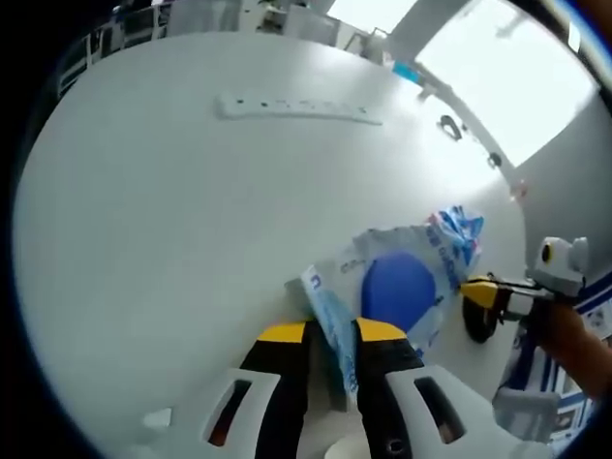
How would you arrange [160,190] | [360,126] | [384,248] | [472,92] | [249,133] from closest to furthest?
[160,190]
[384,248]
[249,133]
[360,126]
[472,92]

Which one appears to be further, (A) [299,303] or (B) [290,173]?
(B) [290,173]

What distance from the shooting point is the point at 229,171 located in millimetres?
177

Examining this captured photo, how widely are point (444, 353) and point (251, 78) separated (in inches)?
19.16

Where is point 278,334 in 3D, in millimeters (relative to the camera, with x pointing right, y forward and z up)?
(-14, 91, -51)

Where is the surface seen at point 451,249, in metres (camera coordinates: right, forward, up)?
(0.182, 0.210, -0.024)

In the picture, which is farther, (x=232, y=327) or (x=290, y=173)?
(x=290, y=173)

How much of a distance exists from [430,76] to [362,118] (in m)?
2.41

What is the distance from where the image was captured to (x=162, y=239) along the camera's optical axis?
131 millimetres

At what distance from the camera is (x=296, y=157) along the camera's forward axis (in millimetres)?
215

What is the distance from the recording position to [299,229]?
0.18m

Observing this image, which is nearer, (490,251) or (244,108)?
(244,108)

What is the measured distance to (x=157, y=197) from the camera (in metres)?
0.14

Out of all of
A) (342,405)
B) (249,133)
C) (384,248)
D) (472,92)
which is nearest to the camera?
(342,405)

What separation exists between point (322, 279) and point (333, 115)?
262 millimetres

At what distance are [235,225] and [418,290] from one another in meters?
0.18

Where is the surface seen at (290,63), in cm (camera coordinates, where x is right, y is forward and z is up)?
(-4.5, 35.5, 37.8)

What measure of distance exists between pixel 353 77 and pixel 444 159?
13.02 inches

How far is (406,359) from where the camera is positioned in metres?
0.06

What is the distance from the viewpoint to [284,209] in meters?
0.18

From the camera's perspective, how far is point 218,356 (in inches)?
4.35

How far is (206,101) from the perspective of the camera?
0.21 meters

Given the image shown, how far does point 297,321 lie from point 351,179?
0.17m
